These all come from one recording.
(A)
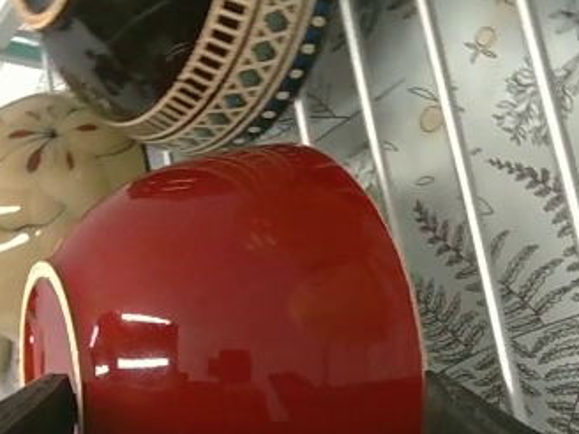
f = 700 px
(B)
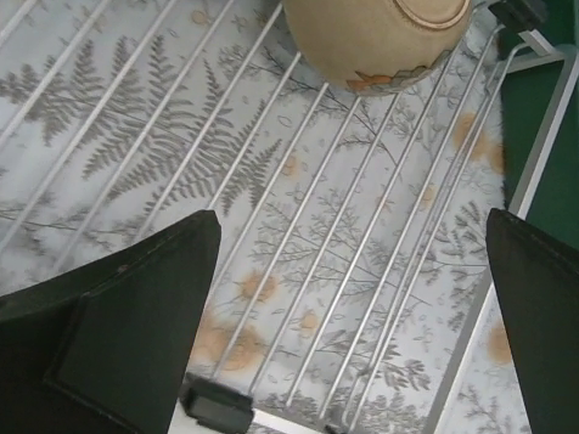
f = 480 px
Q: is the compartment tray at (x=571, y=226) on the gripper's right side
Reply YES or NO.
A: YES
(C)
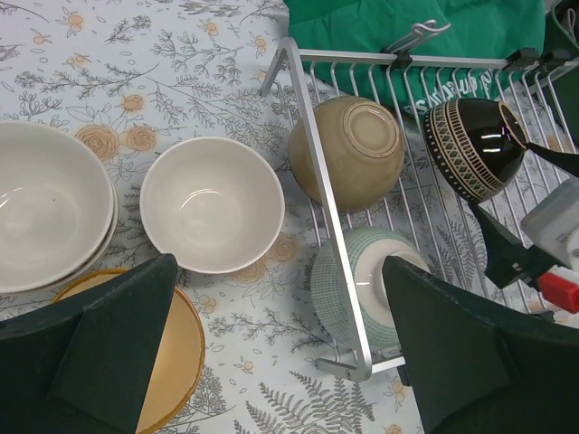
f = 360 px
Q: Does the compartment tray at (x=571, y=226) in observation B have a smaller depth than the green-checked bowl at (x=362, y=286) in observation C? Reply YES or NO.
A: NO
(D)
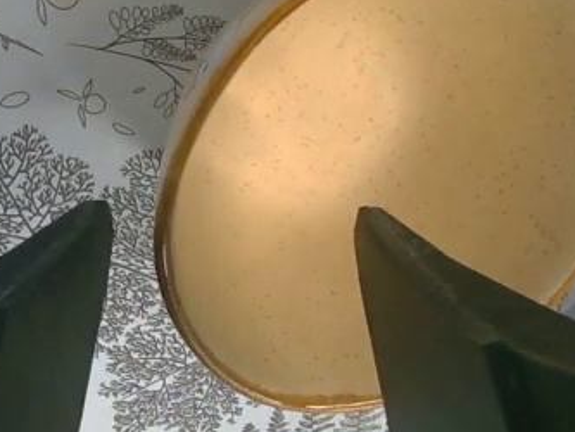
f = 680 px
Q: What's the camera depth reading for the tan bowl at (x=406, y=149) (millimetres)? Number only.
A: 192
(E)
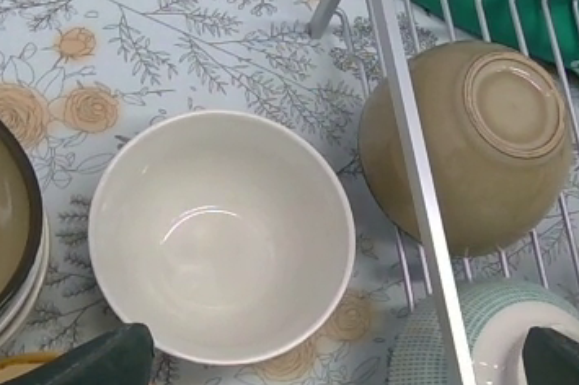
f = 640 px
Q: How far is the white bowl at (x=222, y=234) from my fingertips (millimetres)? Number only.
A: 194
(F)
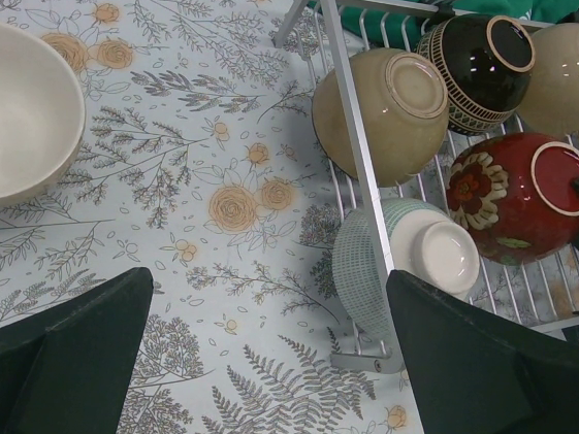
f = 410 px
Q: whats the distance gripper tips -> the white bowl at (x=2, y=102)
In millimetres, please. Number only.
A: 250
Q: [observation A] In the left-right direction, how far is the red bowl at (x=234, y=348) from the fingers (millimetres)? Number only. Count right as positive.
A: -2
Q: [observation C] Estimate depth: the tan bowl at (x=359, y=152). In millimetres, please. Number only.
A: 289
